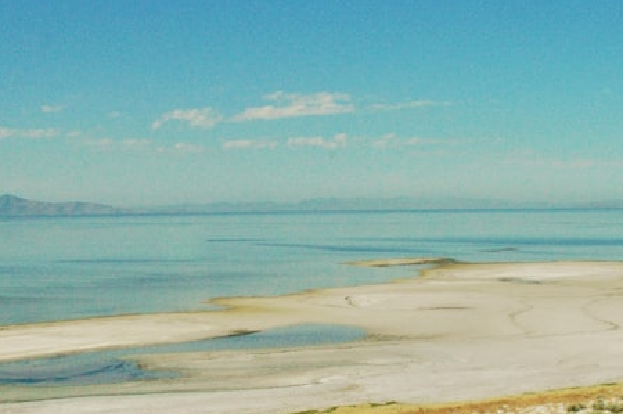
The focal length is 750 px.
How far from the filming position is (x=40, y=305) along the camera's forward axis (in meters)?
60.0

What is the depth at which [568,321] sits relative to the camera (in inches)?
1774

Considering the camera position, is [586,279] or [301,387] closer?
[301,387]

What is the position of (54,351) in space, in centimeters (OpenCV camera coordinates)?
(-1325, 781, 4269)

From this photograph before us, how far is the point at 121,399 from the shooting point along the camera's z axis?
31668 mm

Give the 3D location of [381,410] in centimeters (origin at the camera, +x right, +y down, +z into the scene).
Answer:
(250, 731, 2640)

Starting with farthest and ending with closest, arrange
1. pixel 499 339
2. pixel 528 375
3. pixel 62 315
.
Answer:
pixel 62 315 > pixel 499 339 > pixel 528 375

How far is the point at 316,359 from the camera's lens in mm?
37894

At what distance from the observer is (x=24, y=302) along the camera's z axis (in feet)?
203

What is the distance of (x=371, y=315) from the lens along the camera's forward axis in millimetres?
51025

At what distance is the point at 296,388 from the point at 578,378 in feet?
39.7

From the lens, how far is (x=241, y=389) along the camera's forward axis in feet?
106

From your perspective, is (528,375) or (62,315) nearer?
(528,375)

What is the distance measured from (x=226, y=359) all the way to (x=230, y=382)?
5186 mm

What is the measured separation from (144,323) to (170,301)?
10.9 metres

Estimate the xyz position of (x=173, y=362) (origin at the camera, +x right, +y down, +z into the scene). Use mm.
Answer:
(-6641, 7825, 38850)

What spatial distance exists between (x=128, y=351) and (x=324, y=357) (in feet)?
36.1

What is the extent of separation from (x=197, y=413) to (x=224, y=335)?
17.0 m

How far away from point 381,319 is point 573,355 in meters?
16.2

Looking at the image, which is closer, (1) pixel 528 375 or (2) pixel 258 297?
(1) pixel 528 375

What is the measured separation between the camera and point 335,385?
32075 millimetres

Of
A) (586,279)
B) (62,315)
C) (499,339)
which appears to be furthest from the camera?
(586,279)

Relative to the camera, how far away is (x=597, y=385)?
93.4ft
